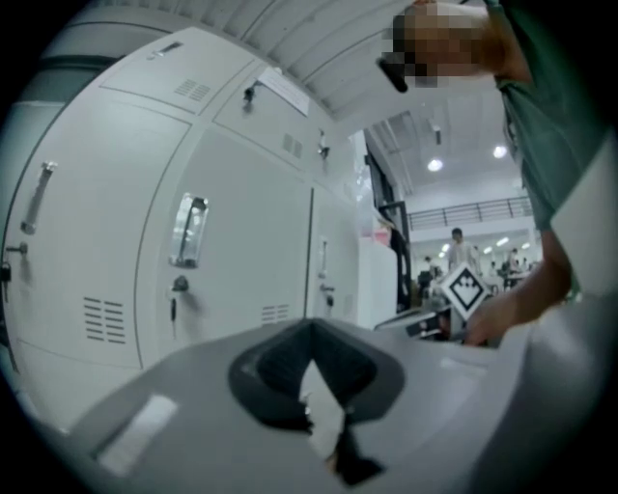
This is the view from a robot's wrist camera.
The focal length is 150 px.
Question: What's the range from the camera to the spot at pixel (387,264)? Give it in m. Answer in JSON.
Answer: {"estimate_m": 0.722}

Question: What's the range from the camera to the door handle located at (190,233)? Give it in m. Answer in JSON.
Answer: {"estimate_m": 0.178}

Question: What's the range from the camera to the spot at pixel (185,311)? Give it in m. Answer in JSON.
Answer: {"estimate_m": 0.159}

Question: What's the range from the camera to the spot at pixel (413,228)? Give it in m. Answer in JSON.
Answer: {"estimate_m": 5.457}

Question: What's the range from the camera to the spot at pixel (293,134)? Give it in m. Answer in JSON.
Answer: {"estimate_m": 0.361}

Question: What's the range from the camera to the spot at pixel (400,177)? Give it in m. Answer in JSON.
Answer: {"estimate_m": 4.984}

